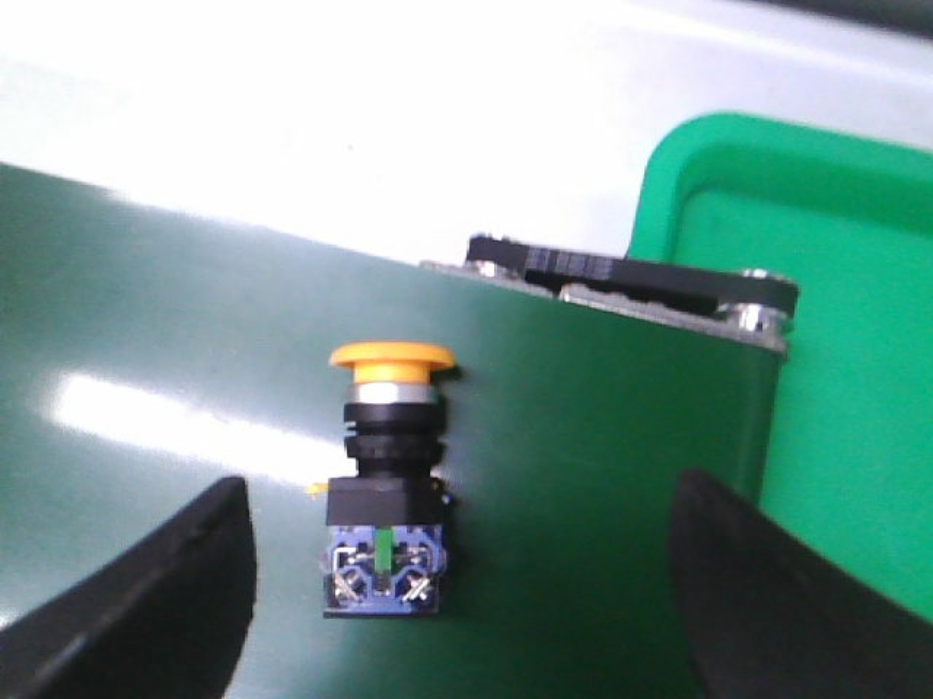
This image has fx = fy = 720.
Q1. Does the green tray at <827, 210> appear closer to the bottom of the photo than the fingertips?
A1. no

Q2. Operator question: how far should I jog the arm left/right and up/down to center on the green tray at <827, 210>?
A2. 6.3 inches to the right, 0.3 inches up

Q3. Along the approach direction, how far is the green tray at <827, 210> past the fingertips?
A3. 9.0 inches

